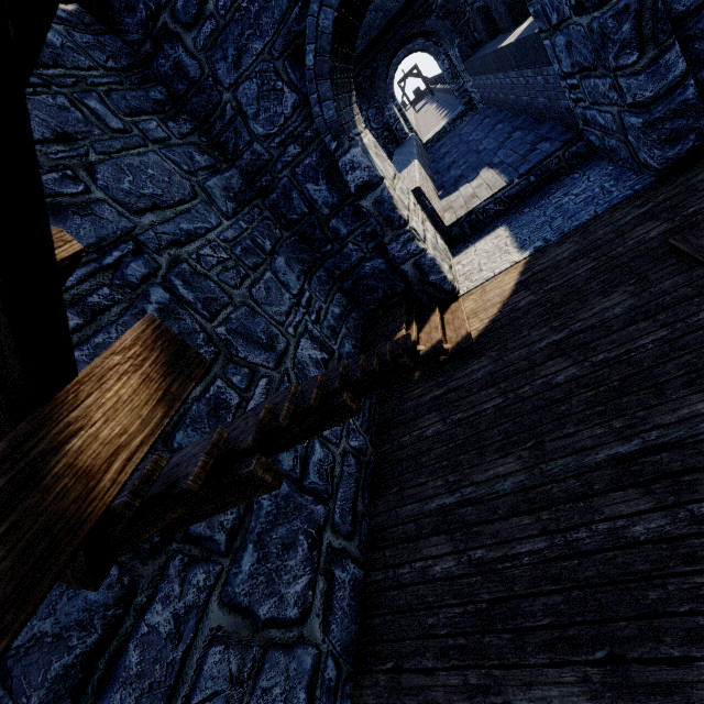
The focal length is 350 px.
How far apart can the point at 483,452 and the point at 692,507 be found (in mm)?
1526

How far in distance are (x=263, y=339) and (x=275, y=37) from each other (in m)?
3.65

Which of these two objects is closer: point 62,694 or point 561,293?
point 62,694

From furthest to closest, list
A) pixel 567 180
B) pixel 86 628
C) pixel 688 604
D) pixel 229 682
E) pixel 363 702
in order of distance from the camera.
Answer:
pixel 567 180 → pixel 363 702 → pixel 229 682 → pixel 688 604 → pixel 86 628

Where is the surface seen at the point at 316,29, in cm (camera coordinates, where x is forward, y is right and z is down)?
(407, -41, -373)

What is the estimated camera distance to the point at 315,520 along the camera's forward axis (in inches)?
129

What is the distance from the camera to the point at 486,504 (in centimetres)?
309

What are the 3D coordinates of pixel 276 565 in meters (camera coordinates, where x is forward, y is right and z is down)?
(2.78, -0.59, 1.69)

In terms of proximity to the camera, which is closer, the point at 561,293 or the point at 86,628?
the point at 86,628

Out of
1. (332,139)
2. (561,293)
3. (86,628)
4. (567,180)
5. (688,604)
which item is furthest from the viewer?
(567,180)

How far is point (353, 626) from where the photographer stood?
10.1 ft

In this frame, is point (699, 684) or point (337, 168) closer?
point (699, 684)

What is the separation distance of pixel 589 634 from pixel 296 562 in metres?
2.05

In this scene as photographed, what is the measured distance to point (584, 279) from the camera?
418 cm

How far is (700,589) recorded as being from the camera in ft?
6.36

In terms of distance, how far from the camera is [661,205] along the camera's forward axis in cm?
418

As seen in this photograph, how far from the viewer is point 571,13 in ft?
13.8

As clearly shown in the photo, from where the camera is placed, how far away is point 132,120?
13.0ft

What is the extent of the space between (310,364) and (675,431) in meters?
3.43

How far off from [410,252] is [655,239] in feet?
9.38

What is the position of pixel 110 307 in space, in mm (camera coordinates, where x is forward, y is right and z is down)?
(2715, -1862, -344)

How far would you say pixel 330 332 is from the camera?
515 cm

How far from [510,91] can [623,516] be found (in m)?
10.5
